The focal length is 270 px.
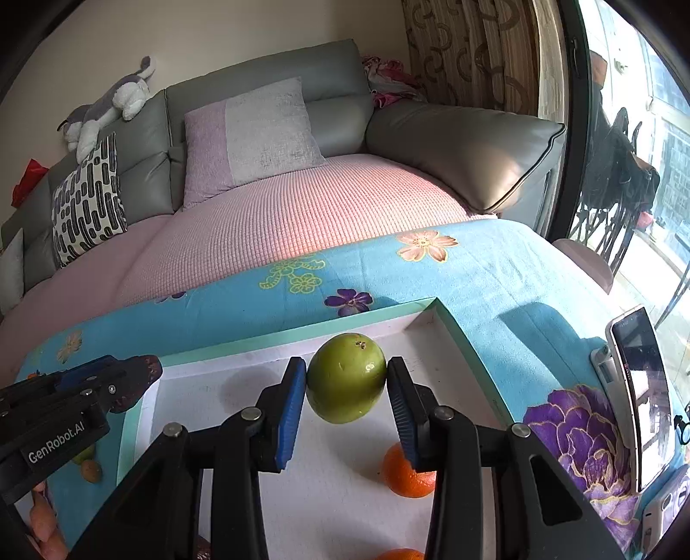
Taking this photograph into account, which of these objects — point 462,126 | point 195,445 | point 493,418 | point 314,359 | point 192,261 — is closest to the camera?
point 195,445

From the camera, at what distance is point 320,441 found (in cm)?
16.9

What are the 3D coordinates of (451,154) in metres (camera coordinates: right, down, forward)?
(0.220, -0.290, 0.449)

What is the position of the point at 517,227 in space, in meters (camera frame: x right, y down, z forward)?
(0.274, -0.109, 0.342)

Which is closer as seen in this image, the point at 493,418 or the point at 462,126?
the point at 493,418

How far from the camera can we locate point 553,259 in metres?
0.274

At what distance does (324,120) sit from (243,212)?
0.503m

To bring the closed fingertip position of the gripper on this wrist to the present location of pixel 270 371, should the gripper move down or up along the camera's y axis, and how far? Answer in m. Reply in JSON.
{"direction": "down", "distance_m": 0.029}

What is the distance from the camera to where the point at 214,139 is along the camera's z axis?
57.1cm

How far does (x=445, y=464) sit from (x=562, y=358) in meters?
0.210

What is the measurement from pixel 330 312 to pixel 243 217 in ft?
0.984

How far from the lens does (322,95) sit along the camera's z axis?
736mm

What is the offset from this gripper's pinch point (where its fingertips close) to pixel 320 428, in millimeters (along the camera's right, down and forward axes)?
(-18, 60, 47)

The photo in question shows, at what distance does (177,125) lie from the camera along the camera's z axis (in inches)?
27.33

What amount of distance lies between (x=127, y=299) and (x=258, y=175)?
435 mm

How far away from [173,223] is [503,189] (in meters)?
0.732

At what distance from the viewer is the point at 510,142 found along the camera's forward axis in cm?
35.6

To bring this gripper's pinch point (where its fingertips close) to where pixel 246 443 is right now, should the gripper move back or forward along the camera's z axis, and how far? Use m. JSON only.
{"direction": "back", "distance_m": 0.066}

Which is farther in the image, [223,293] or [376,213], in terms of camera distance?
[376,213]

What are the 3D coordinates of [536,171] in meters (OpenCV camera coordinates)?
(0.365, -0.237, 0.359)

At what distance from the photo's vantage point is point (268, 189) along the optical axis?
0.528 meters

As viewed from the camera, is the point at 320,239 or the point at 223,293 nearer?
the point at 223,293

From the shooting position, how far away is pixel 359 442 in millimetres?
165

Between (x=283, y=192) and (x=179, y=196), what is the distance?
21.42 inches

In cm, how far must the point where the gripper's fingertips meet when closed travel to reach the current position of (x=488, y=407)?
11.4

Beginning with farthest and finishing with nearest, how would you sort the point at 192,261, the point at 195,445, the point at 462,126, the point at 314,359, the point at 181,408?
the point at 462,126, the point at 192,261, the point at 181,408, the point at 314,359, the point at 195,445

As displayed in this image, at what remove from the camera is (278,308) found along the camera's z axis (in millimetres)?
275
